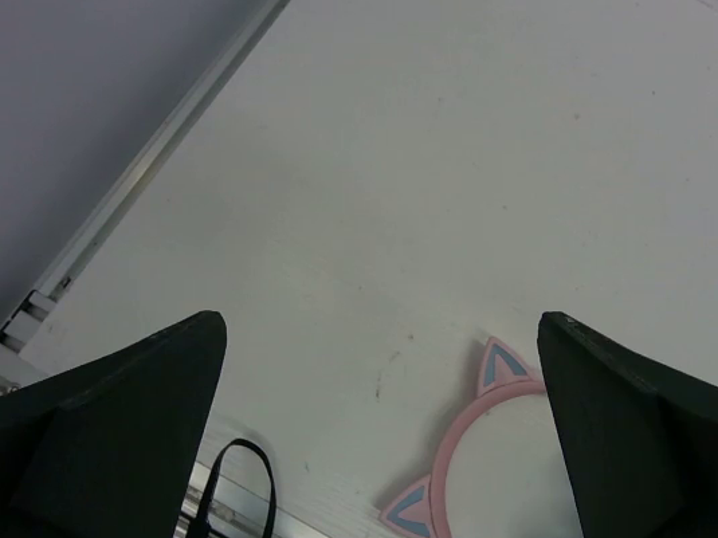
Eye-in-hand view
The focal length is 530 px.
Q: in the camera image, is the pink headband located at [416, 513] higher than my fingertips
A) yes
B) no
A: B
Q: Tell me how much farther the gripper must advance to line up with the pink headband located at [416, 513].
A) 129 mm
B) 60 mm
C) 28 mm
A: C
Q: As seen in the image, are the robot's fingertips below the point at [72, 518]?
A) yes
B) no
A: B
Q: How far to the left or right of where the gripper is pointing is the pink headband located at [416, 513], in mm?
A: Right by 19 mm
